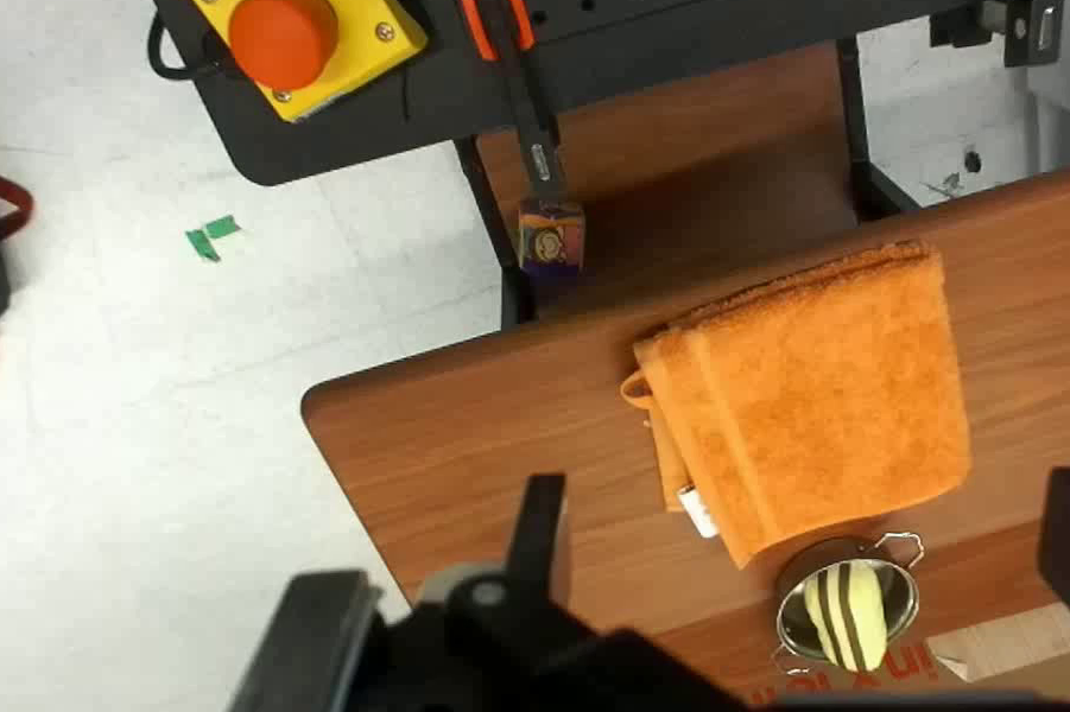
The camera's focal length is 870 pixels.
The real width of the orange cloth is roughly 19 cm.
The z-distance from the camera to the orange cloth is 53 cm.
